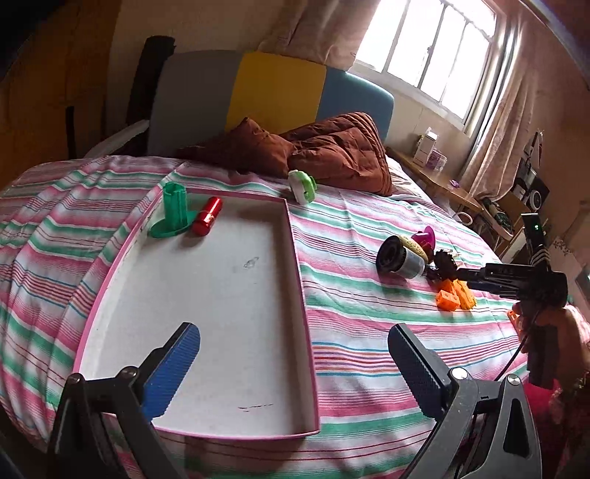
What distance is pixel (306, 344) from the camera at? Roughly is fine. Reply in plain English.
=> About 175 mm.
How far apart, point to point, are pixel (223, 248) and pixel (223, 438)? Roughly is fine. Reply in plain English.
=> Best guess: 210 mm.
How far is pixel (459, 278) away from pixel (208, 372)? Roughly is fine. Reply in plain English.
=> Around 339 mm, point to point.
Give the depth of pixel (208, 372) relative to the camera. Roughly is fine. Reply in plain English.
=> Looks like 159 mm.
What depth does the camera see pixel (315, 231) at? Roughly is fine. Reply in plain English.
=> Depth: 353 mm.
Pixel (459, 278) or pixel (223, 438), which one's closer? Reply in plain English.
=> Closer: pixel (223, 438)
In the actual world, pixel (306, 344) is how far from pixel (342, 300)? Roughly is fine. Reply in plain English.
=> It's about 98 mm.
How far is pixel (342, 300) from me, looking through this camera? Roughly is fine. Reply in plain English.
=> Close to 259 mm.
